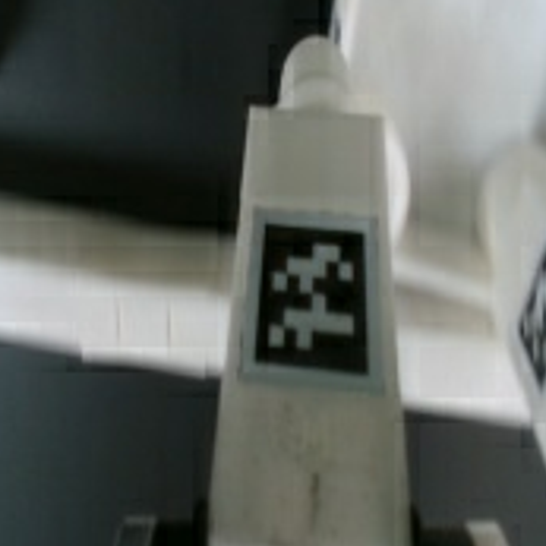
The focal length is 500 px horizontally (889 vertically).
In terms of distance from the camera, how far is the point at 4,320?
0.635 ft

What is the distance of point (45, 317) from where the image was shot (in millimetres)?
193

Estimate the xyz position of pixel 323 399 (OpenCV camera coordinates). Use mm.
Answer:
(8, 11, 77)

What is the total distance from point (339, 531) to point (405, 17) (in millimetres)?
144

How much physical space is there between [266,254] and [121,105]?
0.439ft

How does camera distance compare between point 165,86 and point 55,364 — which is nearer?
point 165,86

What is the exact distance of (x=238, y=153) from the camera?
0.205 meters

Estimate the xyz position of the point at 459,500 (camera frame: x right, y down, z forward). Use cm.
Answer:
(9.5, 6.5, 25.3)

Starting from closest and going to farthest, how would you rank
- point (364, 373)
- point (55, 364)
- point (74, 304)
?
point (364, 373) < point (74, 304) < point (55, 364)

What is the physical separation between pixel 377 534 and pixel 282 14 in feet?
0.463

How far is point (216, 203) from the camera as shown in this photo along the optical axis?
0.694 ft

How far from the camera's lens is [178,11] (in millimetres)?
190

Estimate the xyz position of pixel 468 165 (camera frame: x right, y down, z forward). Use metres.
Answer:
(0.079, -0.024, 0.202)

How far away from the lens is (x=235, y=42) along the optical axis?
0.193 meters

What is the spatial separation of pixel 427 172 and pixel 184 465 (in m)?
0.142

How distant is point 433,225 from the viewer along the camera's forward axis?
21.0 centimetres

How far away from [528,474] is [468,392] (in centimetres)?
7.3

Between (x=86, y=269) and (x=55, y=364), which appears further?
(x=55, y=364)

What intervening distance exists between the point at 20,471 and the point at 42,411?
28mm

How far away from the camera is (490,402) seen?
20.1 cm

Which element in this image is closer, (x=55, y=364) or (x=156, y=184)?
(x=156, y=184)

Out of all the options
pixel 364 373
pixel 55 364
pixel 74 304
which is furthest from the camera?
pixel 55 364

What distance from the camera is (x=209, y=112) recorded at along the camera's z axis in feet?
0.657
